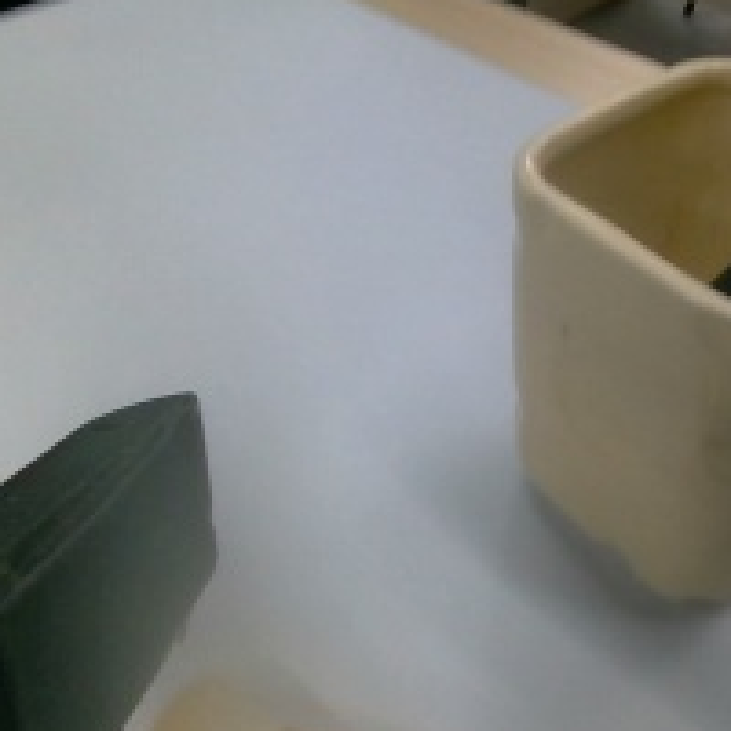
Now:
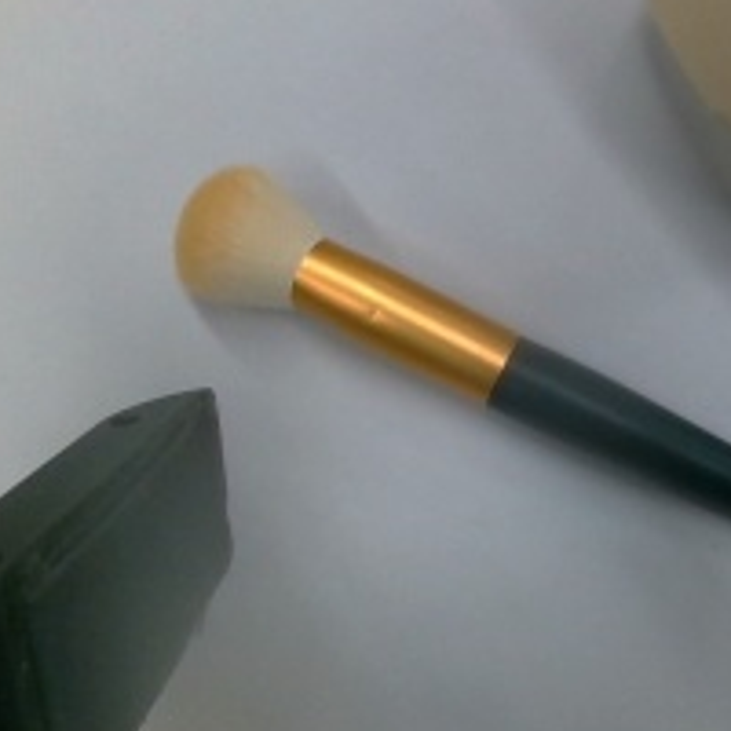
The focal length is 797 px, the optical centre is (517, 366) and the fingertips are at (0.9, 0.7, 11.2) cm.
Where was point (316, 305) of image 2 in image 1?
out of view
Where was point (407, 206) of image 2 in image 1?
[356, 682]
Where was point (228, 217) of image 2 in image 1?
out of view
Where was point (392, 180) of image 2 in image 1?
[341, 660]
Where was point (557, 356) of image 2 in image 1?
out of view
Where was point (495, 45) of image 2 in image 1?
[412, 527]
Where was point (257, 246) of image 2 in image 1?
out of view
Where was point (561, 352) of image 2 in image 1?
out of view
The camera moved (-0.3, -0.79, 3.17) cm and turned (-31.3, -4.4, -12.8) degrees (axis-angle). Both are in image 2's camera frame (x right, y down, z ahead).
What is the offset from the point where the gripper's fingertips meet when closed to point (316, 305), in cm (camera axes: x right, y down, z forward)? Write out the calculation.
Same point in image 1: out of view, so can't triangulate
Depth ≈ 16.4 cm
Right of the camera = (x − centre x) × depth / focal length = (316 − 517) × 16.4 / 797 = -4.1 cm
Down from the camera = (y − centre y) × depth / focal length = (305 − 366) × 16.4 / 797 = -1.3 cm
Offset = (right, down, depth) − fingertips = (-4.1, -1.3, 16.4) − (0.9, 0.7, 11.2) = (-5.0, -2.0, 5.2) cm
Would the fingertips close on that exact spot? no
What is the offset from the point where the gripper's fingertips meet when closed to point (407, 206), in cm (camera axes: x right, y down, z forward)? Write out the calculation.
Same point in image 1: (356, 682)
Lens distortion: small
Corrected for the turn = (356, 682) rotated by (31.3, 4.4, 12.8) degrees = (412, 198)
Disparity in y = 198 − 206 = -8 px, too small to triangulate
Depth ≈ 18.5 cm
Right of the camera = (x − centre x) × depth / focal length = (407 − 517) × 18.5 / 797 = -2.6 cm
Down from the camera = (y − centre y) × depth / focal length = (206 − 366) × 18.5 / 797 = -3.7 cm
Offset = (right, down, depth) − fingertips = (-2.6, -3.7, 18.5) − (0.9, 0.7, 11.2) = (-3.5, -4.4, 7.3) cm
Would the fingertips close on that exact spot? no
